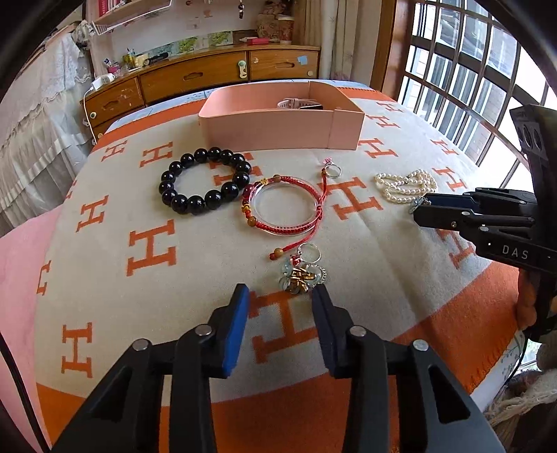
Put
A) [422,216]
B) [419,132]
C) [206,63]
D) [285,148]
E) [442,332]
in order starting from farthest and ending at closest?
[206,63], [419,132], [285,148], [422,216], [442,332]

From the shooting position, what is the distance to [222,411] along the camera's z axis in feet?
0.287

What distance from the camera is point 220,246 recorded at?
0.151m

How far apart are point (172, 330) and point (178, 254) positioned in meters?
0.056

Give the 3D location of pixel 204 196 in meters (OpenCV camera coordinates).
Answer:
(-0.059, -0.033, 0.166)

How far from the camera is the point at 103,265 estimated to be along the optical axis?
13.9cm

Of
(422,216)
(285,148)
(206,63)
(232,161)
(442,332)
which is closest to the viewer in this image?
(442,332)

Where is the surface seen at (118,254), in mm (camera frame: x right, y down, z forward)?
(-134, 15, 145)

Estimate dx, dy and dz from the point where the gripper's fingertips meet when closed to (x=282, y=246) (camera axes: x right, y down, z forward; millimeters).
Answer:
(4, -28, 20)

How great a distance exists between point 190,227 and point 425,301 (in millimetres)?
188

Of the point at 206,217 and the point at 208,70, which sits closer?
the point at 206,217

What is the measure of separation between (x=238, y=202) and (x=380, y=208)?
0.404 ft

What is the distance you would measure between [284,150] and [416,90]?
3.171 feet

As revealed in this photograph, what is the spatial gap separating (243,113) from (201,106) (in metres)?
0.207

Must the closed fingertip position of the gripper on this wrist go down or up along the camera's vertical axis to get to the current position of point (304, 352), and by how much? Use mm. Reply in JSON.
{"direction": "down", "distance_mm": 32}

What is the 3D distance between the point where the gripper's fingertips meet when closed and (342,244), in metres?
0.060

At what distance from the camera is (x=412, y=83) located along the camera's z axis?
62.1 centimetres

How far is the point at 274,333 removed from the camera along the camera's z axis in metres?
0.117

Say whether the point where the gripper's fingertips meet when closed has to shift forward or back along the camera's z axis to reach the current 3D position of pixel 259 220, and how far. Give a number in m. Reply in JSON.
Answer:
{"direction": "forward", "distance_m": 0.031}

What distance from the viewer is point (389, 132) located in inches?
10.50

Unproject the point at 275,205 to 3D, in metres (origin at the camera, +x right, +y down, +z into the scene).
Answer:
(-0.001, -0.025, 0.173)

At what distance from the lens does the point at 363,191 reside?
0.184 m

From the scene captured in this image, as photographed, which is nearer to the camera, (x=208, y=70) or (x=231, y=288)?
(x=231, y=288)

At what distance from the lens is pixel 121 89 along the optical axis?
0.592 m

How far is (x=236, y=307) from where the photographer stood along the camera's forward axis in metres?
0.092

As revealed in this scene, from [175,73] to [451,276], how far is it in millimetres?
1084

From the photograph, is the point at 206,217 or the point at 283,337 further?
the point at 206,217
